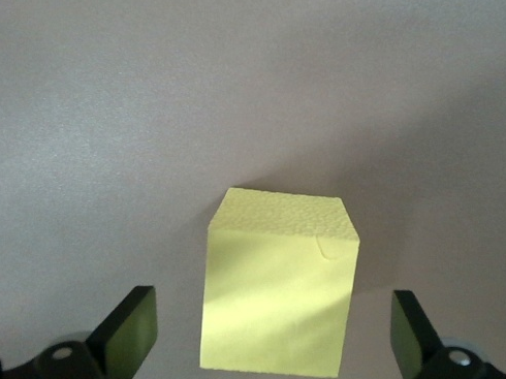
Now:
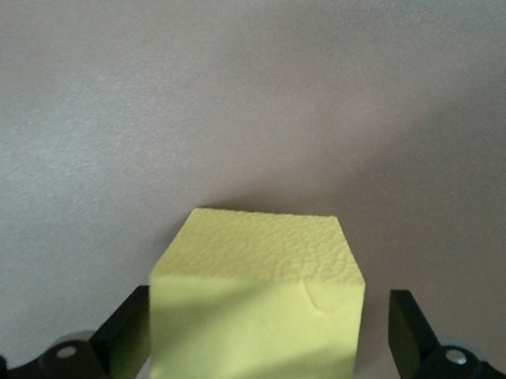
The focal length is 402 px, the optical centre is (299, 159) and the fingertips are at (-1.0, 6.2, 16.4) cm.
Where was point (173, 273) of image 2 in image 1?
[224, 227]
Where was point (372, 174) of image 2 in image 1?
[371, 164]
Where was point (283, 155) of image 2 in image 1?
[300, 148]
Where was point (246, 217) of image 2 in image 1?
[270, 195]
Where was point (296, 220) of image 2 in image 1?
[309, 199]
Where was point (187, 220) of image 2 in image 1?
[225, 196]
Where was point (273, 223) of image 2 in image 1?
[291, 200]
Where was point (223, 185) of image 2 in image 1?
[251, 171]
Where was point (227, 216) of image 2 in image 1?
[256, 194]
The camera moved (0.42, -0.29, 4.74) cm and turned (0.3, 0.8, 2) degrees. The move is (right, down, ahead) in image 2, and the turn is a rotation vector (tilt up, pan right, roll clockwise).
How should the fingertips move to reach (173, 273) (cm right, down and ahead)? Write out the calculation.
In image 1: (224, 227)
Lens distortion: small
Corrected for the turn = (224, 227) rotated by (-0.3, -0.8, -2) degrees = (221, 232)
Disparity in x = 221 − 173 = 48 px
Pixels from centre = 221 − 299 = -78 px
Depth = (focal length × move right − pixels from centre × move ahead) / disparity = (402 × 0.42 − (-78) × 4.74) / 48 = (168.84 − (-369.72)) / 48 = 538.56 / 48 = 11.2 cm
Right of the camera = (x − centre x) × depth / focal length = (173 − 299) × 11.2 / 402 = -3.5 cm
Down from the camera = (y − centre y) × depth / focal length = (273 − 159) × 11.2 / 402 = 3.2 cm
From the fingertips = (right, down, depth) − fingertips = (-3.5, 3.2, 11.2) − (-1.0, 6.2, 16.4) = (-2.5, -3.0, -5.2) cm
Would closing now pinch that exact spot? no
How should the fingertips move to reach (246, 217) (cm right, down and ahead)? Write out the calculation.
In image 1: (270, 195)
Lens distortion: small
Corrected for the turn = (270, 195) rotated by (-0.3, -0.8, -2) degrees = (266, 198)
Disparity in x = 266 − 246 = 20 px
Pixels from centre = 266 − 299 = -33 px
Depth = (focal length × move right − pixels from centre × move ahead) / disparity = (402 × 0.42 − (-33) × 4.74) / 20 = (168.84 − (-156.42)) / 20 = 325.26 / 20 = 16.3 cm
Right of the camera = (x − centre x) × depth / focal length = (246 − 299) × 16.3 / 402 = -2.1 cm
Down from the camera = (y − centre y) × depth / focal length = (217 − 159) × 16.3 / 402 = 2.4 cm
From the fingertips = (right, down, depth) − fingertips = (-2.1, 2.4, 16.3) − (-1.0, 6.2, 16.4) = (-1.1, -3.8, -0.1) cm
Would closing now pinch that exact spot? no
